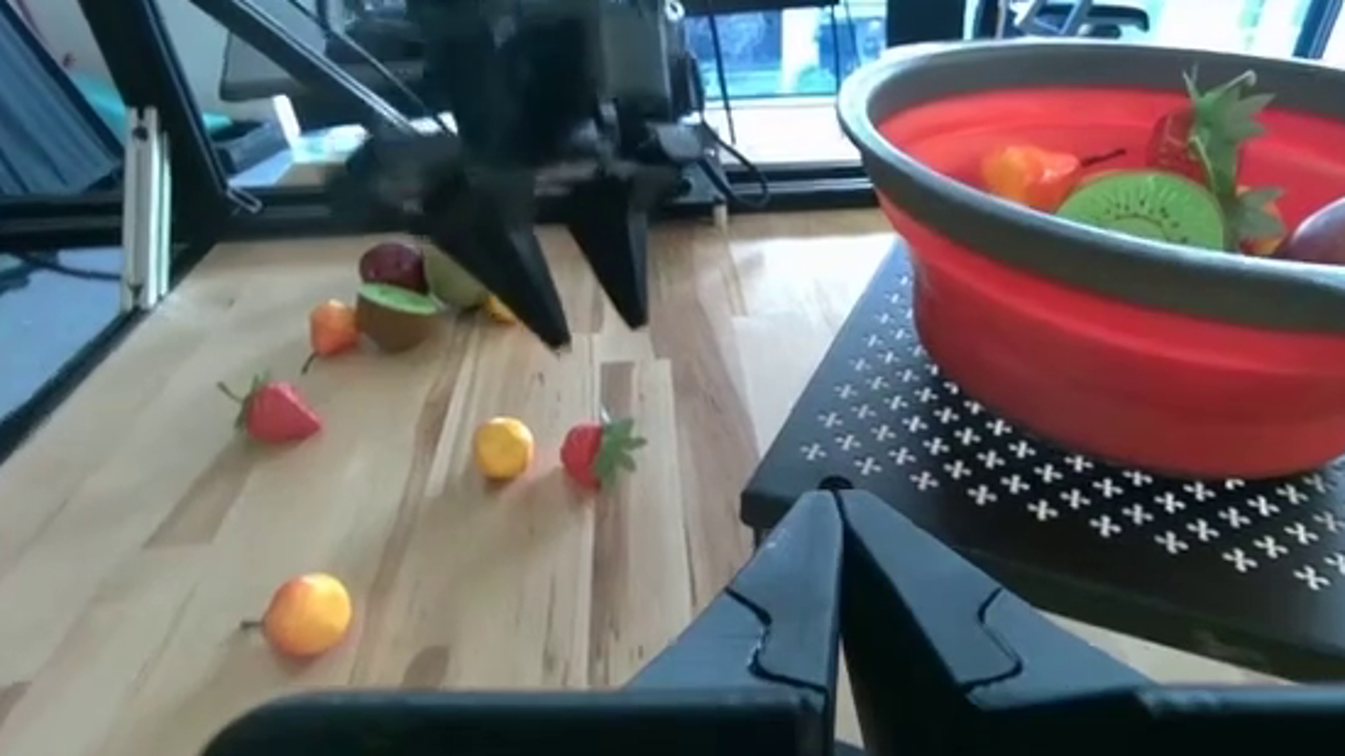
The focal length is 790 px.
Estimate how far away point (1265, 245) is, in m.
0.239
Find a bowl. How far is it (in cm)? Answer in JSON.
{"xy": [1192, 360], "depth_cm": 16.9}
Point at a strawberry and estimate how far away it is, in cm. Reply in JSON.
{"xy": [275, 419], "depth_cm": 42.9}
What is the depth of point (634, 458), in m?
0.431
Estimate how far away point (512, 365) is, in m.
0.503
